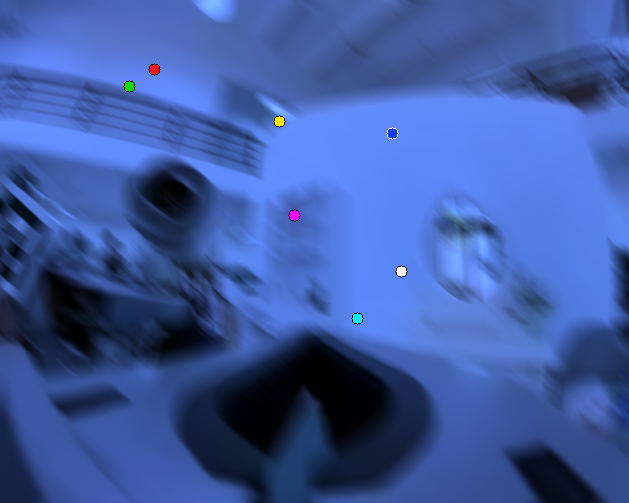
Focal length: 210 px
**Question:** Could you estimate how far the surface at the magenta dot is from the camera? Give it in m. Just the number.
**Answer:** 2.2

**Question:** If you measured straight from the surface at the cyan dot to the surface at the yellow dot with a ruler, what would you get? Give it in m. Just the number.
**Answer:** 3.3

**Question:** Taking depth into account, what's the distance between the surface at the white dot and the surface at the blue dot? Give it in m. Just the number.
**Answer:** 1.1

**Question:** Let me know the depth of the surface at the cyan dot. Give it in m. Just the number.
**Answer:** 1.7

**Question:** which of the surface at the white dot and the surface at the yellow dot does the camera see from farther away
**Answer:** surface at the yellow dot

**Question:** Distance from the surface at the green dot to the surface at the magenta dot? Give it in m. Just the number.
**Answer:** 4.1

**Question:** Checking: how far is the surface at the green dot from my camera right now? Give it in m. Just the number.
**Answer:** 2.4

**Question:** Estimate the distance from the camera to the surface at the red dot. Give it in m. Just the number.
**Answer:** 2.6

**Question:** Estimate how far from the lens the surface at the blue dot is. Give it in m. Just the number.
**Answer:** 1.6

